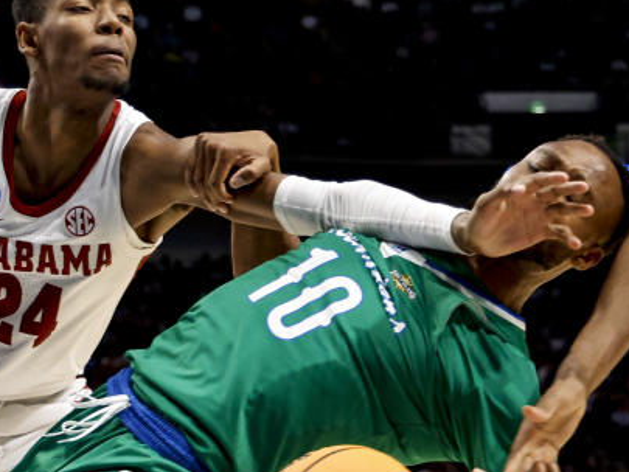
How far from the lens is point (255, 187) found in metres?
3.78

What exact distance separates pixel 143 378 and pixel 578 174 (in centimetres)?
101

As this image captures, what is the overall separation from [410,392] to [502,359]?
20 cm

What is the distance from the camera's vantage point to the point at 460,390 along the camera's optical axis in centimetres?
312

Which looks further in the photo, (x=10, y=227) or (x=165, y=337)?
(x=10, y=227)

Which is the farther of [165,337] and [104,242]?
[104,242]

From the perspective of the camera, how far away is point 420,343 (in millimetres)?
3158

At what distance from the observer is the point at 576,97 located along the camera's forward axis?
2804cm

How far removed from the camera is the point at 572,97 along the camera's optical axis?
2808 cm

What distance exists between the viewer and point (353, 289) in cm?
323

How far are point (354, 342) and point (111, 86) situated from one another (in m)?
1.43

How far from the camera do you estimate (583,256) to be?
3435mm

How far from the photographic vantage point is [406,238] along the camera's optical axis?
338 cm

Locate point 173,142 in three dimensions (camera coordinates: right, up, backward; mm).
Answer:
(-377, 251, -4271)

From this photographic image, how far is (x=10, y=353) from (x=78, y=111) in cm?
68

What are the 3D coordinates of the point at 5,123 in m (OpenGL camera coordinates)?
(-0.84, 0.31, -4.40)

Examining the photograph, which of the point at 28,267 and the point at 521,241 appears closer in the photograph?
the point at 521,241

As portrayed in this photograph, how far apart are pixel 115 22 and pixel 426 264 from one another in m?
1.38

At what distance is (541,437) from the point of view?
2989 mm

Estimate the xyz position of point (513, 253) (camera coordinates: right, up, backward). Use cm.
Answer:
(42, -4, -329)

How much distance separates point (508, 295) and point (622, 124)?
24.1 metres
